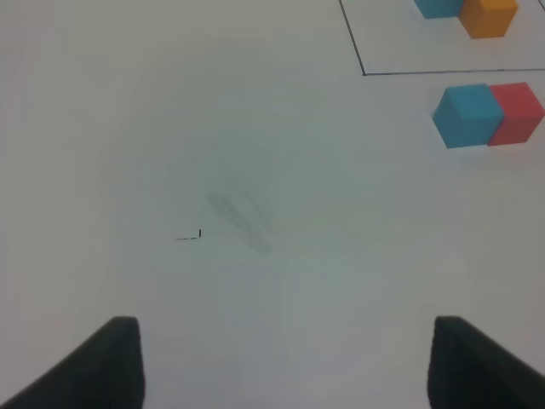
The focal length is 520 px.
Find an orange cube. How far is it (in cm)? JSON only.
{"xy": [485, 19], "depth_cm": 53.5}
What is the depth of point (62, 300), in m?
0.357
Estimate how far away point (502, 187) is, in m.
0.434
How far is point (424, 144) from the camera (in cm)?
45.7
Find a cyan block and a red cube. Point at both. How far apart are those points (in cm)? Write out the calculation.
Cyan block: at (468, 117), depth ≈ 43.1 cm
Red cube: at (524, 112), depth ≈ 43.6 cm
Gap in the image plane ≈ 4.9 cm
Depth gap = 43.6 − 43.1 = 0.5 cm
Distance = √(gap in the image plane² + depth gap²) = √(4.9² + 0.5²) = 4.9 cm
